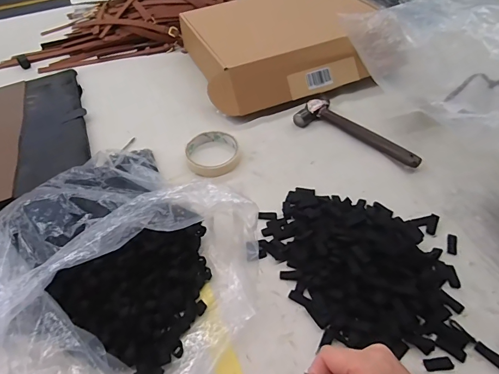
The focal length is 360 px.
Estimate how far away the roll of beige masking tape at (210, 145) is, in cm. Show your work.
Endpoints: (185, 154), (240, 154)
Physical size ≈ 8.6 cm
Apparent size = 240 - 185 = 55 px
Distance from the camera = focal length × physical size / apparent size = 360 × 8.6 / 55 = 56.3 cm
